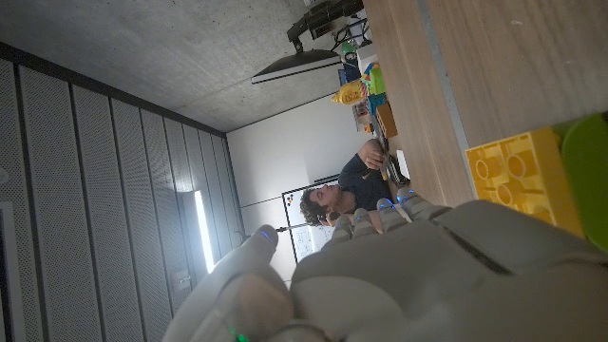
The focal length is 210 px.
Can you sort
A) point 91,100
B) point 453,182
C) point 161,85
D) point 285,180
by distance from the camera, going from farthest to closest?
1. point 285,180
2. point 161,85
3. point 91,100
4. point 453,182

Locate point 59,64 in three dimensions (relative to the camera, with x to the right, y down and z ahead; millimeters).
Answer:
(-1347, -592, 1155)

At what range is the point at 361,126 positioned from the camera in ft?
7.093

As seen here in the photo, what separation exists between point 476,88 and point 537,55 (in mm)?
62

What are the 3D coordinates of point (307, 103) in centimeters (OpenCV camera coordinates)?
(2.7, -83.6, 244.1)

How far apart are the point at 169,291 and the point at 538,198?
1.949 m

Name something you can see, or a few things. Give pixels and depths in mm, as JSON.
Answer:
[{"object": "yellow block", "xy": [521, 178], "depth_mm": 117}]

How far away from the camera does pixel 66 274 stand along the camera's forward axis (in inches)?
41.36

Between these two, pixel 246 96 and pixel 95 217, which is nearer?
pixel 95 217

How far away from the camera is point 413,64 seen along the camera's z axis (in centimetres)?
31.0

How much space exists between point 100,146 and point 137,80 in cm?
46.8

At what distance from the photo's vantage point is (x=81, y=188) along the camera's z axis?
1175 millimetres

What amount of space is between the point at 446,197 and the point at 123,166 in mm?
1808

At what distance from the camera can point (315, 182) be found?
7.169 ft

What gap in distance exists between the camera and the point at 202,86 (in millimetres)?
1669

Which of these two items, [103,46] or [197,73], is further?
[197,73]

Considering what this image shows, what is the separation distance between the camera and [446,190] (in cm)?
29.9

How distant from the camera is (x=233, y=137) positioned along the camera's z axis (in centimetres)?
267.7
